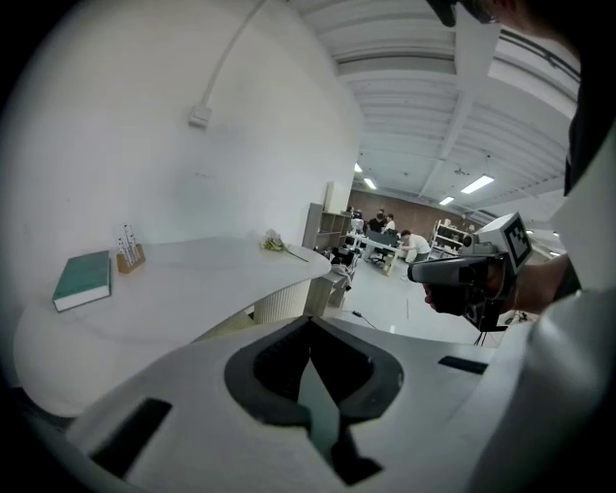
Input: Kindly provide the distance between pixel (209, 231) and pixel (329, 175). Answer in m.
Output: 1.31
Input: how far pixel (398, 121) from pixel (391, 281)
Answer in m.
Output: 3.36
Input: From this vantage point, how far off is pixel (224, 246)? Answer in m.
Output: 0.66
Input: Is the separation between pixel (391, 281) and the camera under 1.6 m? True or false?
Output: false
Input: Which one's further back, pixel (209, 231) or pixel (377, 237)?
Output: pixel (377, 237)
